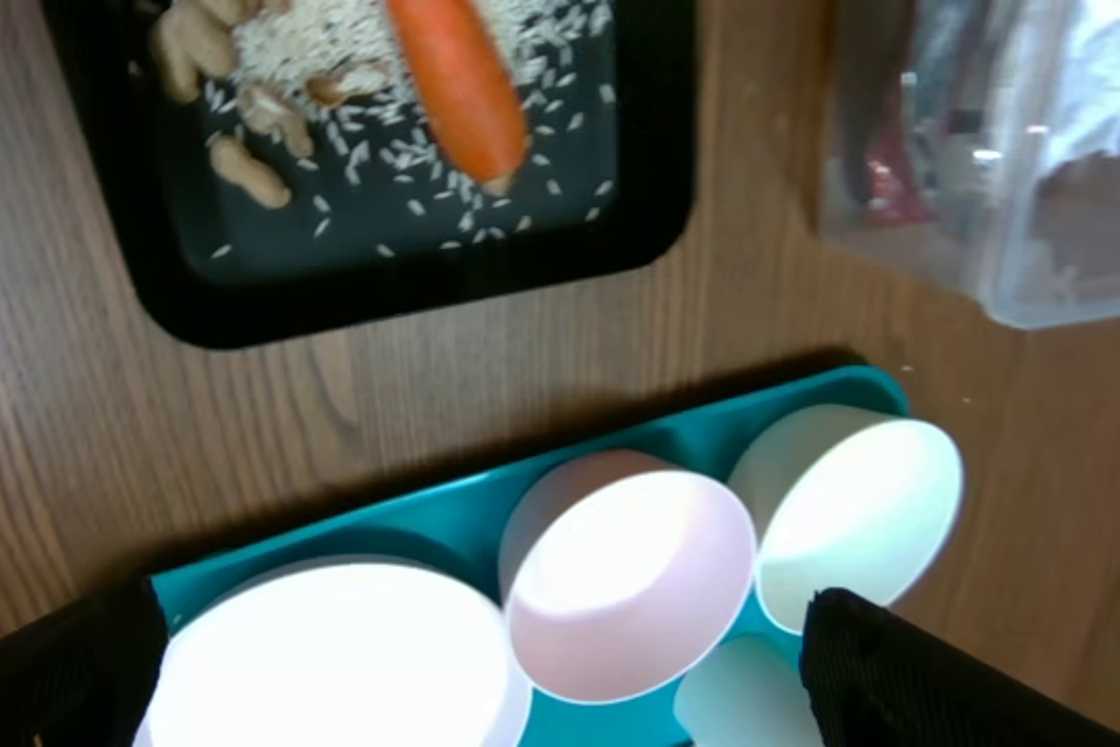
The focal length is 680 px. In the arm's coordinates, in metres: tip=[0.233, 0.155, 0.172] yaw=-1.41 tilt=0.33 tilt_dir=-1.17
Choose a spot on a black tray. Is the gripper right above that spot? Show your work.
Black tray: pixel (291, 287)
Going straight down, the gripper lands at: (346, 321)
Error right in the picture ≈ -0.016 m
Error up in the picture ≈ 0.006 m
Picture right, in the arm's axes = (cos(yaw), sin(yaw)) = (cos(-1.41), sin(-1.41)) = (0.160, -0.987)
Picture up, in the arm's axes = (-sin(yaw), cos(yaw)) = (0.987, 0.160)
Move = error right * picture right + error up * picture up = -0.016 * (0.160, -0.987) + 0.006 * (0.987, 0.160) = (0.003, 0.017) m
New position = tip + move = (0.233, 0.155) + (0.003, 0.017) = (0.236, 0.172) m
Length of the move = sqrt(0.003^2 + 0.017^2) = 0.017 m
Lined up (within 0.02 m)? 0.017 < 0.02, so yes
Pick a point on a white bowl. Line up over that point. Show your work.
White bowl: pixel (845, 478)
Going straight down, the gripper lands at: (346, 321)
Error right in the picture ≈ 0.246 m
Error up in the picture ≈ -0.108 m
Picture right, in the arm's axes = (cos(yaw), sin(yaw)) = (cos(-1.41), sin(-1.41)) = (0.160, -0.987)
Picture up, in the arm's axes = (-sin(yaw), cos(yaw)) = (0.987, 0.160)
Move = error right * picture right + error up * picture up = 0.246 * (0.160, -0.987) + (-0.108) * (0.987, 0.160) = (-0.067, -0.260) m
New position = tip + move = (0.233, 0.155) + (-0.067, -0.260) = (0.166, -0.105) m
Length of the move = sqrt((-0.067)^2 + (-0.260)^2) = 0.268 m
Lined up before moving (within 0.02 m)? 0.268 >= 0.02, so no
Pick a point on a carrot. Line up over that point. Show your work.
Carrot: pixel (467, 92)
Going straight down, the gripper lands at: (346, 321)
Error right in the picture ≈ 0.042 m
Error up in the picture ≈ 0.071 m
Picture right, in the arm's axes = (cos(yaw), sin(yaw)) = (cos(-1.41), sin(-1.41)) = (0.160, -0.987)
Picture up, in the arm's axes = (-sin(yaw), cos(yaw)) = (0.987, 0.160)
Move = error right * picture right + error up * picture up = 0.042 * (0.160, -0.987) + 0.071 * (0.987, 0.160) = (0.077, -0.030) m
New position = tip + move = (0.233, 0.155) + (0.077, -0.030) = (0.310, 0.125) m
Length of the move = sqrt(0.077^2 + (-0.030)^2) = 0.083 m
Lined up before moving (within 0.02 m)? 0.083 >= 0.02, so no
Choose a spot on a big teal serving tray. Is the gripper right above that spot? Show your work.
Big teal serving tray: pixel (438, 526)
Going straight down, the gripper lands at: (346, 321)
Error right in the picture ≈ 0.036 m
Error up in the picture ≈ -0.106 m
Picture right, in the arm's axes = (cos(yaw), sin(yaw)) = (cos(-1.41), sin(-1.41)) = (0.160, -0.987)
Picture up, in the arm's axes = (-sin(yaw), cos(yaw)) = (0.987, 0.160)
Move = error right * picture right + error up * picture up = 0.036 * (0.160, -0.987) + (-0.106) * (0.987, 0.160) = (-0.099, -0.052) m
New position = tip + move = (0.233, 0.155) + (-0.099, -0.052) = (0.134, 0.103) m
Length of the move = sqrt((-0.099)^2 + (-0.052)^2) = 0.112 m
Lined up (within 0.02 m)? 0.112 >= 0.02, so no
